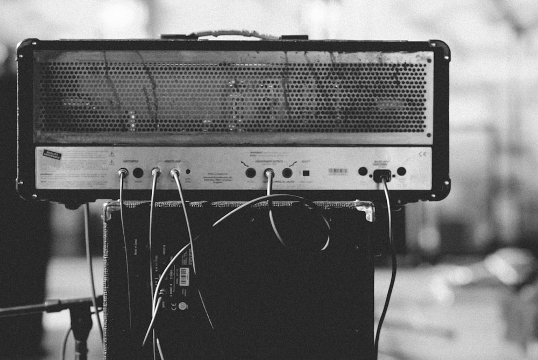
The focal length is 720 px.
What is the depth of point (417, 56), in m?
1.233
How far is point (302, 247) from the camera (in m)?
1.217
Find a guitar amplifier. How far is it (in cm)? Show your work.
Pixel: (233, 119)
Edges: (20, 119), (446, 119)
Size in pixels = 446 - 20 = 426 px
True size ~ 72.8 cm
Distance from the camera = focal length * true size / size in pixels = 720 * 72.8 / 426 = 123.0 cm
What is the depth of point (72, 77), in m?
1.229
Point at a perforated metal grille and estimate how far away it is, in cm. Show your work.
Pixel: (231, 98)
Edges: (34, 98), (430, 96)
Size in pixels = sqrt((430 - 34)**2 + (98 - 96)**2) = 396 px
True size ~ 67.7 cm
Distance from the camera = focal length * true size / size in pixels = 720 * 67.7 / 396 = 123.1 cm
